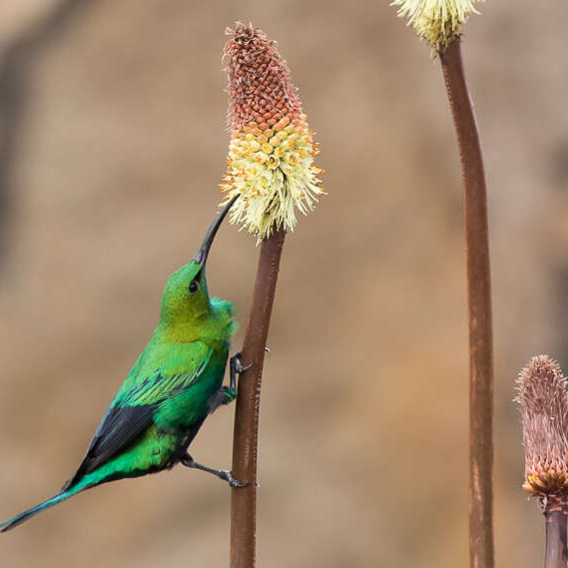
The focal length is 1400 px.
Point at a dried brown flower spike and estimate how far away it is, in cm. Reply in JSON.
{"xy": [548, 430], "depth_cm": 49.6}
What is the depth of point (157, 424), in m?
0.676
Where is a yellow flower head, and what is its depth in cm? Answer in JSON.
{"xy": [267, 139], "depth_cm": 53.0}
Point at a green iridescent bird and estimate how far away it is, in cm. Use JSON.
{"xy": [150, 397], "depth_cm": 67.5}
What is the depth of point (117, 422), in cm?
66.6
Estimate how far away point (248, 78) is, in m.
0.522
